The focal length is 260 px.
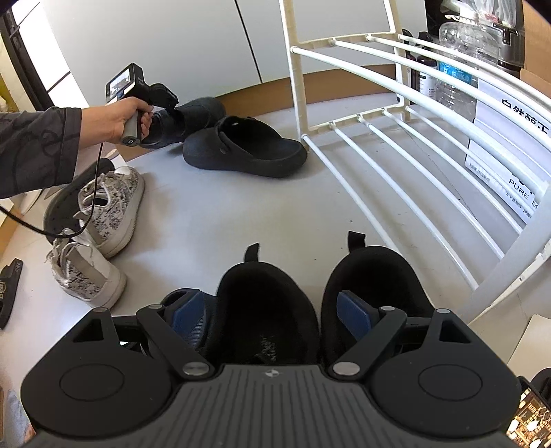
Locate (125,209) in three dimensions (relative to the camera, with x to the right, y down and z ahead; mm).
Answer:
(-304, -50, 462)

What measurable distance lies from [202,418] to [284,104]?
0.705 metres

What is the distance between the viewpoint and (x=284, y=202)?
1.356 feet

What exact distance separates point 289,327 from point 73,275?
327 mm

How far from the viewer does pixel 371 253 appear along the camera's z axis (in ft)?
0.646

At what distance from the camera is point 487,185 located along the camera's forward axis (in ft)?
1.075

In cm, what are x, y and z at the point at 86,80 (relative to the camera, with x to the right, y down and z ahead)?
(-52.0, -42.6, 47.1)

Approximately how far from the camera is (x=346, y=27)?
0.452 meters

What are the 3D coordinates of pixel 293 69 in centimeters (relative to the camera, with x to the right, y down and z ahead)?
(3.2, -27.1, 35.7)

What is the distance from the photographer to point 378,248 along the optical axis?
19.8 cm

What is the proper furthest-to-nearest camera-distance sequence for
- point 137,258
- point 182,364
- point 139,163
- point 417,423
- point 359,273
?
point 139,163
point 137,258
point 359,273
point 182,364
point 417,423

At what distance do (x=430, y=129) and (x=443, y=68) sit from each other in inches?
7.01

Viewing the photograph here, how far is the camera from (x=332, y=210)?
377mm

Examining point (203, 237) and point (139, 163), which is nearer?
point (203, 237)

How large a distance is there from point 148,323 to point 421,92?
72.2cm

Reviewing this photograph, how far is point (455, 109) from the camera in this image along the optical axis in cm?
47.0

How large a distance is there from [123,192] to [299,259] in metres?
0.400

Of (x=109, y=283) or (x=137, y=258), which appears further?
(x=137, y=258)

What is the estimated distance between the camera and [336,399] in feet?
0.145

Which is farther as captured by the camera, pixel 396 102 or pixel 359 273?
pixel 396 102

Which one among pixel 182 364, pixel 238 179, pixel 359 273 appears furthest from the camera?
pixel 238 179

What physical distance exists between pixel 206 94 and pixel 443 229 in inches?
24.31

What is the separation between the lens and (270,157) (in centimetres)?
43.4
